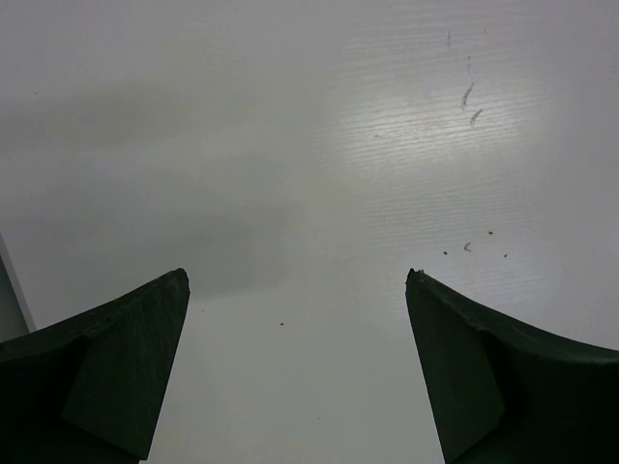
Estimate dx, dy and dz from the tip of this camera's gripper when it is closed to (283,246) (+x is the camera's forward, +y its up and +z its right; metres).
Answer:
(0.141, 0.007, -0.016)

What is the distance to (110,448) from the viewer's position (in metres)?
0.093

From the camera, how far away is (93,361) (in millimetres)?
86

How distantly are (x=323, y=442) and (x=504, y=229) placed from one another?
24.4 centimetres

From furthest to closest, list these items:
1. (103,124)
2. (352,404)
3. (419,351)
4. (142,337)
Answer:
1. (352,404)
2. (103,124)
3. (419,351)
4. (142,337)

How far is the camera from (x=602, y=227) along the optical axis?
0.314 meters

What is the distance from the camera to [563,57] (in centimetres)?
27.6

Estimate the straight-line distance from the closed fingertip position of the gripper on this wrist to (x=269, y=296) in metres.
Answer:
0.156

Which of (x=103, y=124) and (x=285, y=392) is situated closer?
(x=103, y=124)

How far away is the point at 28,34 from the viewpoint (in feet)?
0.783

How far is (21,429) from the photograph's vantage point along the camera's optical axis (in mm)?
66

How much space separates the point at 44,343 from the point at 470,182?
285 mm

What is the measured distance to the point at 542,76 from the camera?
278 mm

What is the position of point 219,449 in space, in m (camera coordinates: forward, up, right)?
(0.332, -0.192, -0.083)

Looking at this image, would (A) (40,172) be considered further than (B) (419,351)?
Yes

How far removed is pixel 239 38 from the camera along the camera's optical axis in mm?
251

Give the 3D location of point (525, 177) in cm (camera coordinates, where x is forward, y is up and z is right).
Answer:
(29.6, 4.3, 16.7)

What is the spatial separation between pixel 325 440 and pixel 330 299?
0.139 m

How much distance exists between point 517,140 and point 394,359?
0.666 feet

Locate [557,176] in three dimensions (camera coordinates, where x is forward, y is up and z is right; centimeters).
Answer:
(29.8, 4.5, 19.4)

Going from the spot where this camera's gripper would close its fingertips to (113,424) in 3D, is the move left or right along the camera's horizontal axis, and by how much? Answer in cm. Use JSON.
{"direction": "left", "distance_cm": 4.3}

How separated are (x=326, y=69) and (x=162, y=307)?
0.666 ft

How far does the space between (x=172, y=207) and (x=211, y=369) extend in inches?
5.42

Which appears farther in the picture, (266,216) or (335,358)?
(335,358)

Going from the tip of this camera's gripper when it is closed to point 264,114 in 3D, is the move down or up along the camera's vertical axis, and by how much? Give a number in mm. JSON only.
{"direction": "up", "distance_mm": 101}

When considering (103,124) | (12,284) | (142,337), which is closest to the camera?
(142,337)

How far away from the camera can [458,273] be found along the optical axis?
0.311 metres
